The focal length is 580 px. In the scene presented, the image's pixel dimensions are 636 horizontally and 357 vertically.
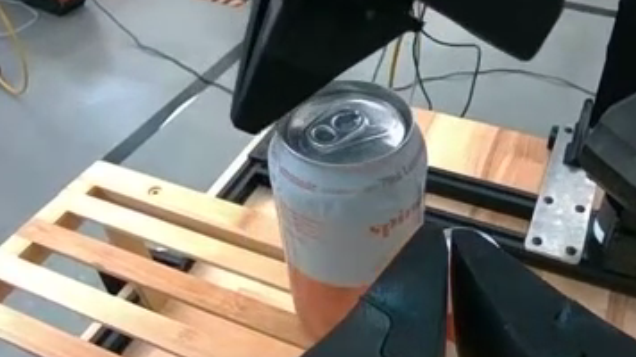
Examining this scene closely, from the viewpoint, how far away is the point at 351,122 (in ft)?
0.746

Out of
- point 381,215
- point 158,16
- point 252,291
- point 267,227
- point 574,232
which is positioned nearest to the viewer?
point 381,215

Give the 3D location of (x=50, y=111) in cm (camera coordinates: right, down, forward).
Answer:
(-96.3, -24.7, 223.4)

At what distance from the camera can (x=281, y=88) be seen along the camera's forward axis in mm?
214

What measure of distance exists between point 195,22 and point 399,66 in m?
0.958

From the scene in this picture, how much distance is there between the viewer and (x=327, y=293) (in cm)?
25.7

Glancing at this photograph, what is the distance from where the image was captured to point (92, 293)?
334 millimetres

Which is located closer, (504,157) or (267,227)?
(267,227)

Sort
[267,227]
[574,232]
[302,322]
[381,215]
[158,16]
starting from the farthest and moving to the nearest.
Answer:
[158,16]
[574,232]
[267,227]
[302,322]
[381,215]

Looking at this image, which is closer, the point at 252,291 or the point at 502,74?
the point at 252,291

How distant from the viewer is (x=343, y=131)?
0.737 feet

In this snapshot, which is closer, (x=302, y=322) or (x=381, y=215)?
(x=381, y=215)

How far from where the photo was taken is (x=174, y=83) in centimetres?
231.0

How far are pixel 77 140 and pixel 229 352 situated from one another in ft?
6.476

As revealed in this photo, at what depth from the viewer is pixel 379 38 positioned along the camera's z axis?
0.206 meters

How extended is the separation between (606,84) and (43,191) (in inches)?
68.00

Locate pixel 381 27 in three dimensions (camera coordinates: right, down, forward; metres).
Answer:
(0.023, -0.054, 0.203)

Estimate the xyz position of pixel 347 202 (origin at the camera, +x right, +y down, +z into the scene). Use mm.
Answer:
(11, 9, 216)

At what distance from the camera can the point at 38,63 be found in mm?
2484

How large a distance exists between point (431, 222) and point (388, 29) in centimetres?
36.2

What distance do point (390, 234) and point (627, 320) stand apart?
1.121ft

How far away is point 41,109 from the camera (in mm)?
2248

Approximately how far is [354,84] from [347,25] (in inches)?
1.76
